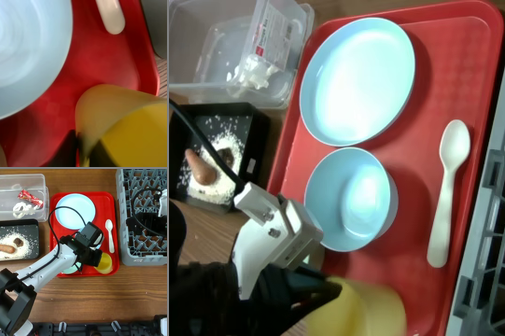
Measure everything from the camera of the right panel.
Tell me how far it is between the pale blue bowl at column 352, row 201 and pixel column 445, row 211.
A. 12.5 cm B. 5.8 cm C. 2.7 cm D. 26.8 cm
A
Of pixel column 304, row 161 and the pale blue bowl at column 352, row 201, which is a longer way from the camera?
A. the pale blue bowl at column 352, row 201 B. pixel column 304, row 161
B
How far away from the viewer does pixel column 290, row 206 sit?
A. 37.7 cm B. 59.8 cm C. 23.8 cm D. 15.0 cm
C
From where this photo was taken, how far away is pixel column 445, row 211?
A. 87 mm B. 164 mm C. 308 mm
C
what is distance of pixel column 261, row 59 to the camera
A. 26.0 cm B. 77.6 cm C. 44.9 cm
C
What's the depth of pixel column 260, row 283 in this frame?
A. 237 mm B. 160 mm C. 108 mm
A
